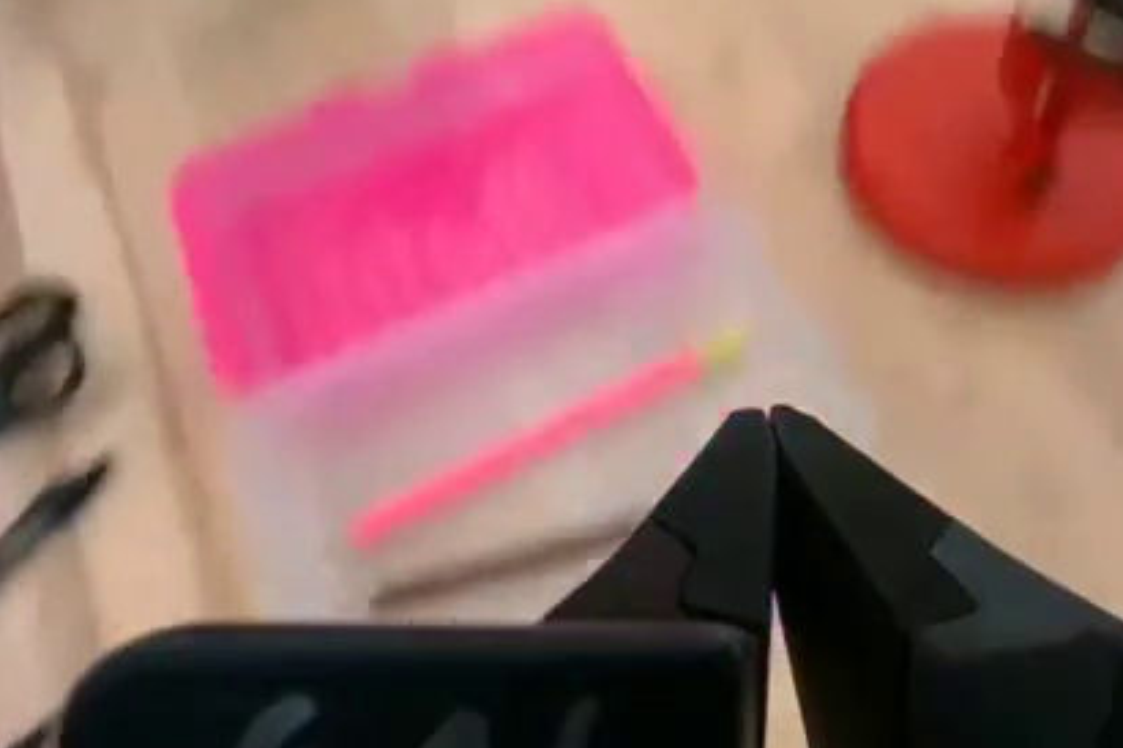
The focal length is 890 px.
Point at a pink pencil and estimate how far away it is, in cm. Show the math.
Pixel: (665, 378)
Edges: (351, 537), (743, 337)
Size in pixels = sqrt((743 - 351)^2 + (537 - 337)^2) = 440 px
Real size ≈ 17.8 cm
Distance from the camera = focal length * real size / size in pixels = 890 * 17.8 / 440 = 36.0 cm
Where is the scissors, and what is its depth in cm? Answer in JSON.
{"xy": [4, 380], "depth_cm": 38.6}
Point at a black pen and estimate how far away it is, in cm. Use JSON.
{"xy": [58, 503], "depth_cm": 36.0}
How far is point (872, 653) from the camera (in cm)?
6.3
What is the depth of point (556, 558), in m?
0.337
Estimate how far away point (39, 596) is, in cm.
34.3
